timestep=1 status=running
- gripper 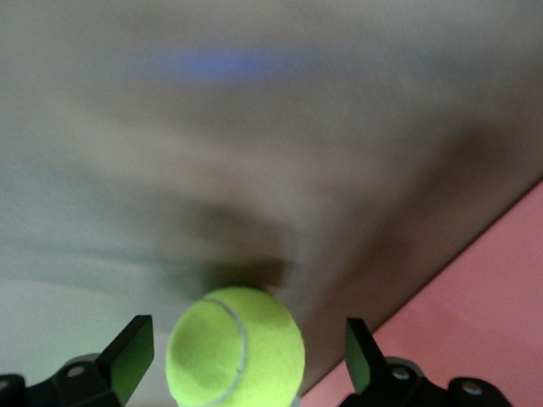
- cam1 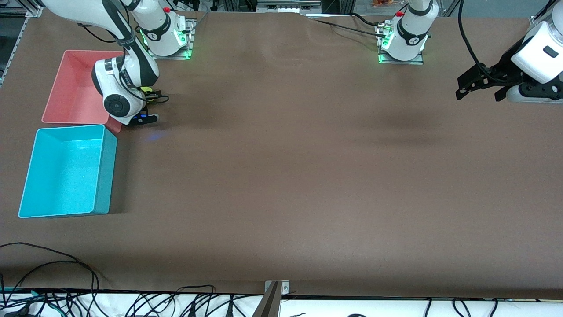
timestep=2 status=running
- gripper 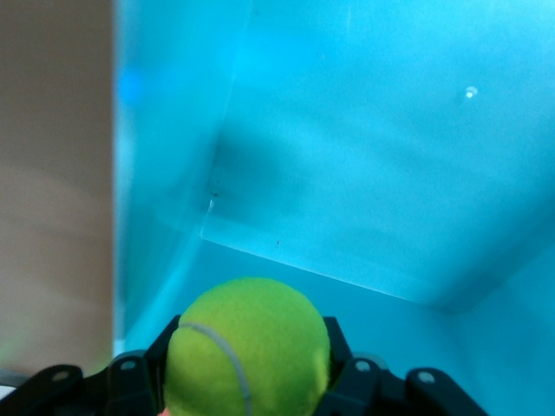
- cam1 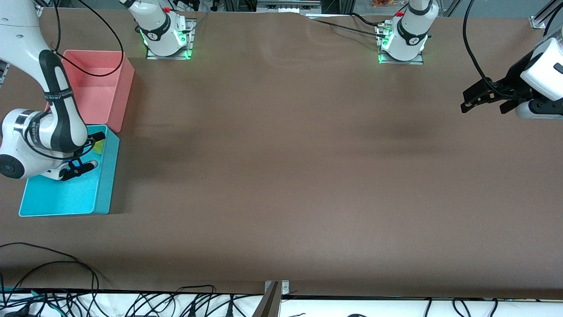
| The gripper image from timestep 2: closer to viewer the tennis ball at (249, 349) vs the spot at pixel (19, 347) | The tennis ball at (249, 349) |
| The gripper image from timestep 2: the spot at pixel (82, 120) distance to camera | 18.3 cm |
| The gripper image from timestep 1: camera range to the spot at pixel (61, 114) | 8.7 cm |
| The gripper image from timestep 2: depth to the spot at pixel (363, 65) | 15.7 cm |
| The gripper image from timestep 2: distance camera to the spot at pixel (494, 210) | 19.7 cm |
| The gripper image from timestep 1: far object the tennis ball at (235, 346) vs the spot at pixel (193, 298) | The spot at pixel (193, 298) |
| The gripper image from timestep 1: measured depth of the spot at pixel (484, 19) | 8.3 cm |
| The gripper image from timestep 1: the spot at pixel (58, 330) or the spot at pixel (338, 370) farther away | The spot at pixel (338, 370) |
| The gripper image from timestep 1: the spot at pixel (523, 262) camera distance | 11.3 cm |
